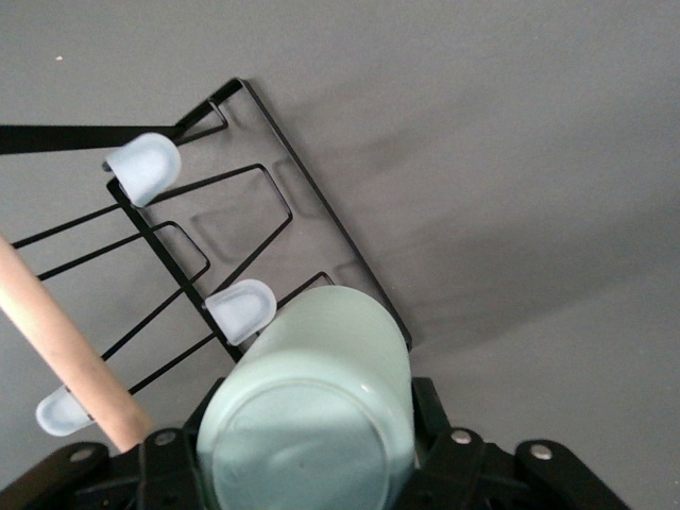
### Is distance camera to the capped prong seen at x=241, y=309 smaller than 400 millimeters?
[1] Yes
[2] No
[1]

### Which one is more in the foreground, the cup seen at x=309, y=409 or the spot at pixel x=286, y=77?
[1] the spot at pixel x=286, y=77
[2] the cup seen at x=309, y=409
[2]

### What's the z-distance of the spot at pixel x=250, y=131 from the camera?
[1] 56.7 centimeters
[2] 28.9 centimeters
[2]

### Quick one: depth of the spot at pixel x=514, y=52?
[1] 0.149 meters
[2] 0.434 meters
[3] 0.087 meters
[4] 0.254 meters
[4]

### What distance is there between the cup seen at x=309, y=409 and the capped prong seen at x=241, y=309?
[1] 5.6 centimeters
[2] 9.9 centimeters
[1]

